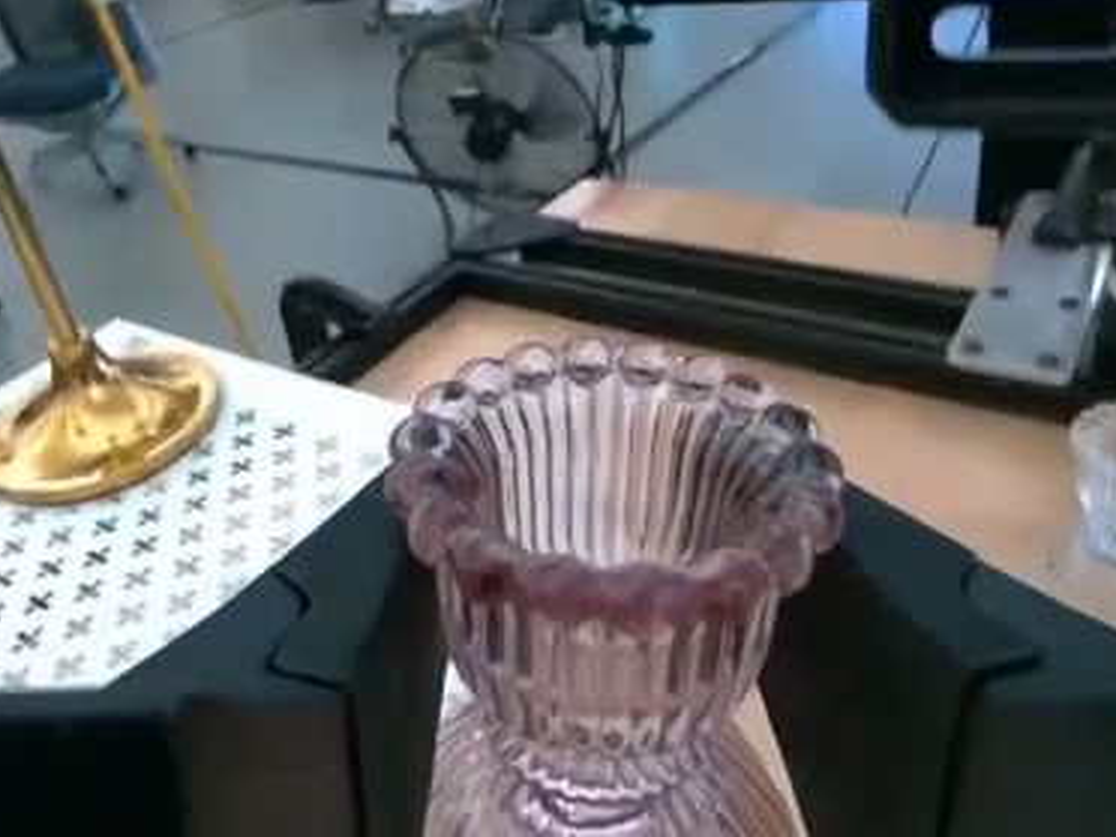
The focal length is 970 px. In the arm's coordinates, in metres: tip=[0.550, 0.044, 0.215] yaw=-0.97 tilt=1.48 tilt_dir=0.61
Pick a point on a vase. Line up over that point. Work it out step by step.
Vase: pixel (610, 478)
Where the gripper would land: (577, 475)
Offset right in the image ≈ 0.004 m
Offset up in the image ≈ -0.004 m
Image right, in the arm's axes = (cos(yaw), sin(yaw)) = (cos(-0.97), sin(-0.97)) = (0.565, -0.825)
Image up, in the arm's axes = (-sin(yaw), cos(yaw)) = (0.825, 0.565)
Move = offset right × image right + offset up × image up = 0.004 × (0.565, -0.825) + (-0.004) × (0.825, 0.565) = (-0.001, -0.006) m
Goal = tip + move = (0.550, 0.044) + (-0.001, -0.006) = (0.549, 0.038) m
Distance to move = √((-0.001)² + (-0.006)²) = 0.006 m
Lined up already (within 0.02 m)? 0.006 < 0.02, so yes
